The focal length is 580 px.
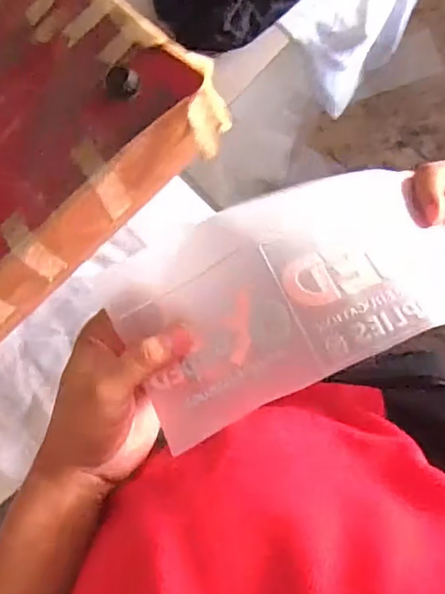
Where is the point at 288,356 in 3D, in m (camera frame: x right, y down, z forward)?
(0.036, 0.033, 0.320)

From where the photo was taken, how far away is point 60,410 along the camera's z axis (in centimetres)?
36.0

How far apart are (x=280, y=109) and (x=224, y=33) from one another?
0.755 metres

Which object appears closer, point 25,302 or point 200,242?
point 25,302

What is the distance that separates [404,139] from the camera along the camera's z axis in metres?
1.394

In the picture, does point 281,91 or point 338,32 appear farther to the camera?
point 281,91

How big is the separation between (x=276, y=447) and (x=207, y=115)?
0.622ft

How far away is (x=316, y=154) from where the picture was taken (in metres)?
1.409

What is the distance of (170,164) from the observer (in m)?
0.270

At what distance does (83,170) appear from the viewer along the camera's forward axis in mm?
252

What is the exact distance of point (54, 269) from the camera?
10.70 inches

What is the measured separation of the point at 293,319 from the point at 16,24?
21.0 cm

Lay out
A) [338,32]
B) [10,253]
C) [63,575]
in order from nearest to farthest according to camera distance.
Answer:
[10,253] → [63,575] → [338,32]

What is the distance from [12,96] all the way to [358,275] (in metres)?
0.201

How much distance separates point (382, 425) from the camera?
0.370 metres

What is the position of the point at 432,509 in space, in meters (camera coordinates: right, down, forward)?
(0.096, 0.097, 0.274)

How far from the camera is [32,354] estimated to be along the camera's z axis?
0.515 meters

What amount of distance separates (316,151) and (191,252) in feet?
3.700

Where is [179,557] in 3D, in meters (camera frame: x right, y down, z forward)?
(-0.019, 0.117, 0.263)

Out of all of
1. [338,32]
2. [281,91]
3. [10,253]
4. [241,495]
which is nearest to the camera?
[10,253]

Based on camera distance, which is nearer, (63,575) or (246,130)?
(63,575)

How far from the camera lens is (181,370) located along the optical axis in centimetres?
34.5

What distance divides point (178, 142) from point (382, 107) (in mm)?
1244
